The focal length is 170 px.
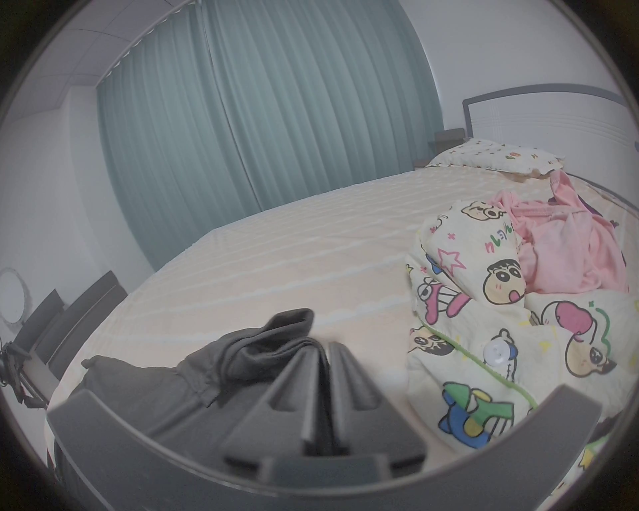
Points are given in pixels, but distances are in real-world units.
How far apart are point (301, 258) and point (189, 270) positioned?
410mm

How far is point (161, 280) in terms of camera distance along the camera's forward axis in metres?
0.489

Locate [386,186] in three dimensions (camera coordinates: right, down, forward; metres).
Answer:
(0.289, -0.298, 0.679)

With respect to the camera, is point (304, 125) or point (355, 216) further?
point (304, 125)

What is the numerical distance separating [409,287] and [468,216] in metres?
0.097

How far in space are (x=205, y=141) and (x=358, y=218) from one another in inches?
57.49

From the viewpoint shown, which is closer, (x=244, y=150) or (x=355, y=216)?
(x=355, y=216)

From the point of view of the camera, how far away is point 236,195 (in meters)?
1.301

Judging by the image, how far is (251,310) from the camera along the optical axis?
0.223 meters

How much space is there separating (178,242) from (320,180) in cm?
155.3

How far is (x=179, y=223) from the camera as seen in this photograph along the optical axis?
1.392m

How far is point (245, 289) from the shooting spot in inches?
10.81

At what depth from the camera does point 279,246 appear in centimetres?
40.5

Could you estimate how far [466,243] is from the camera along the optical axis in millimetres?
119

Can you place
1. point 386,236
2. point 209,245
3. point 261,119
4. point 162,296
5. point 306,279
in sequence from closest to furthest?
1. point 306,279
2. point 386,236
3. point 162,296
4. point 209,245
5. point 261,119

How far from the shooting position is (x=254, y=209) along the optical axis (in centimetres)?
136.7

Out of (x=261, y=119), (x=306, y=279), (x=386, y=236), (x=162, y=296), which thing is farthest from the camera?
(x=261, y=119)

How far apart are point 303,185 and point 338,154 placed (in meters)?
0.361

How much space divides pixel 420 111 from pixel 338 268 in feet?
5.415

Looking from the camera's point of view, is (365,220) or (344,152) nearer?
(365,220)

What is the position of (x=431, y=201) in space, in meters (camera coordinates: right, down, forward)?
(0.293, -0.141, 0.390)

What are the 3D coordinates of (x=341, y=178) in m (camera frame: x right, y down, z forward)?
(0.175, -0.608, 1.278)

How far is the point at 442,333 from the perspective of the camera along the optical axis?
0.319ft
